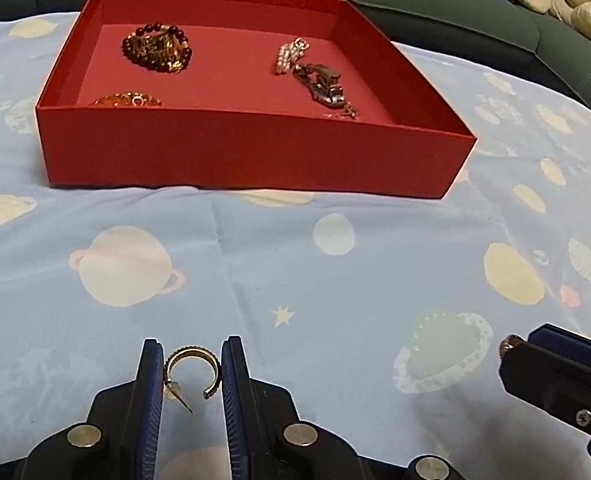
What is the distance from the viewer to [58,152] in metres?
0.18

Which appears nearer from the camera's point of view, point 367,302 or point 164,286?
point 164,286

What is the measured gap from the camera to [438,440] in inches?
6.47

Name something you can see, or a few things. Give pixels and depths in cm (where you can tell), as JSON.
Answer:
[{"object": "red tray", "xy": [250, 160], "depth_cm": 21.7}, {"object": "dark bead bracelet", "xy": [157, 49]}, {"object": "pearl strand", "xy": [291, 54]}]

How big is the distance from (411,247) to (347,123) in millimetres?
77

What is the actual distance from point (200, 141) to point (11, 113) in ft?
0.49

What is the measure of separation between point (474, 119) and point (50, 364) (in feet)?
1.31

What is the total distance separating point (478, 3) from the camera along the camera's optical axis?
1020mm

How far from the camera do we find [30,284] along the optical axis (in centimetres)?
15.9

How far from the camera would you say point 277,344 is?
0.18m

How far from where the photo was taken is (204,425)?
145mm

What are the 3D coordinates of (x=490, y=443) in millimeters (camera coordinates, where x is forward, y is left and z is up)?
(169, -95, -90)

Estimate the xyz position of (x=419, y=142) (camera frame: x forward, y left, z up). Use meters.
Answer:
(0.231, -0.071, 0.053)

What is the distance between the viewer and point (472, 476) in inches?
6.15

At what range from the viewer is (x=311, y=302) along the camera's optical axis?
0.639ft

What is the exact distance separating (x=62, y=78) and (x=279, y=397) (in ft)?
0.69

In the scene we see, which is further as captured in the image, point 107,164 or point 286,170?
point 286,170

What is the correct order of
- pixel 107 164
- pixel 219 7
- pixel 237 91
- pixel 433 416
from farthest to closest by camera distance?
pixel 219 7
pixel 237 91
pixel 107 164
pixel 433 416
